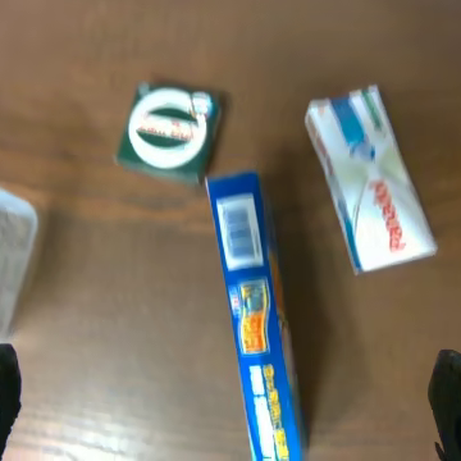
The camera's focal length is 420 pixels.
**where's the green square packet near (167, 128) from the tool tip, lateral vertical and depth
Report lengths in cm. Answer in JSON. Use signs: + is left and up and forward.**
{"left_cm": 4, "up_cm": 1, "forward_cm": 23}

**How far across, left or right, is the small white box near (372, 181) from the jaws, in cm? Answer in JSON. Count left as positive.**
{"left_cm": -10}

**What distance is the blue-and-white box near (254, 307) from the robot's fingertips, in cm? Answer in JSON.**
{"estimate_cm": 11}

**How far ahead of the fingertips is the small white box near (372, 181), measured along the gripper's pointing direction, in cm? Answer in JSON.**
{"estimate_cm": 19}

